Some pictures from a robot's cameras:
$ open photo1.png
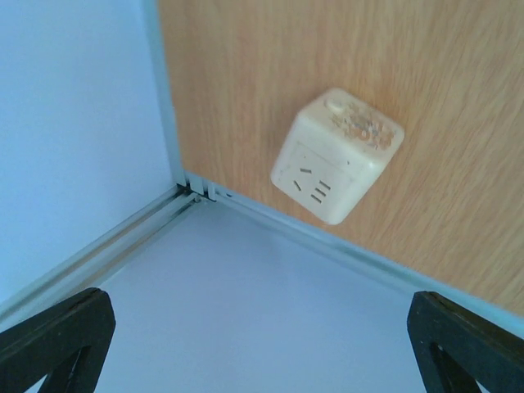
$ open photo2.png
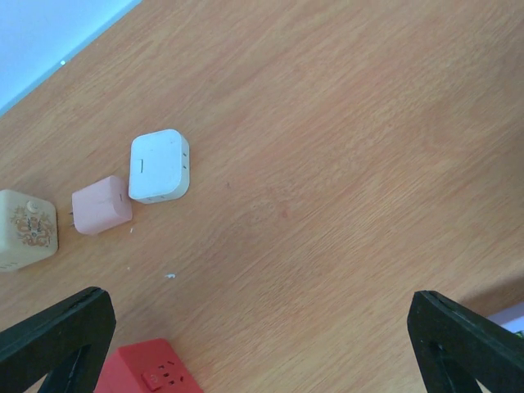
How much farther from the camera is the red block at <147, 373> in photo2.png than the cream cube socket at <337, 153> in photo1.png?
3.0 cm
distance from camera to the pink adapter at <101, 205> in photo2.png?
About 27.9 cm
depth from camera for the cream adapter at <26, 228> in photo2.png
About 28.2 cm
